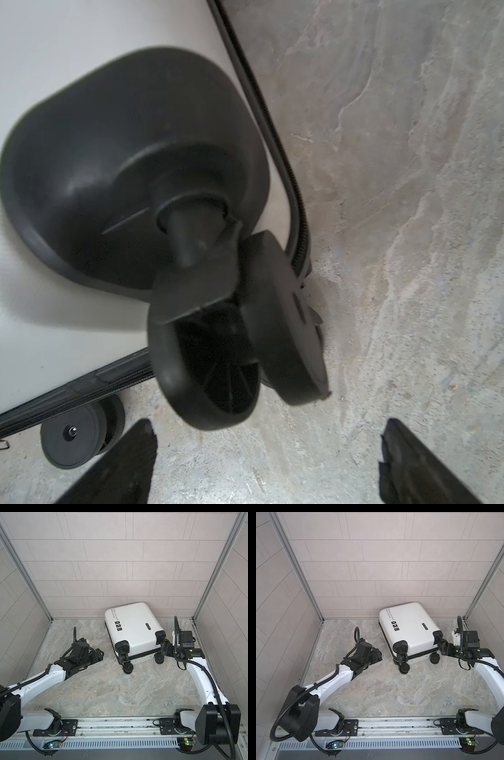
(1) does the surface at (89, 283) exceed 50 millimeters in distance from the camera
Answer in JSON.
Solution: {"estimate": true}
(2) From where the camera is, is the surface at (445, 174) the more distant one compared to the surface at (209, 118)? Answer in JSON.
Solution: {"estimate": true}
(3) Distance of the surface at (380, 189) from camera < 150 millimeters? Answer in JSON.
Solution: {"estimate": false}
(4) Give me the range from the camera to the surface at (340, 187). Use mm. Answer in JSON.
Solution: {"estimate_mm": 278}
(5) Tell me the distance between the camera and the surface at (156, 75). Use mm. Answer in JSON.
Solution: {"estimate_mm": 86}
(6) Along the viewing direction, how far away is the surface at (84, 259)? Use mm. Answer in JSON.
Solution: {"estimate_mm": 96}
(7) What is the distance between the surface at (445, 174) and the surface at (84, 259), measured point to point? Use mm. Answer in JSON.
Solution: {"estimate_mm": 281}
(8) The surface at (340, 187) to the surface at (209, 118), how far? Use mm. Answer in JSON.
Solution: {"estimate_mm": 215}
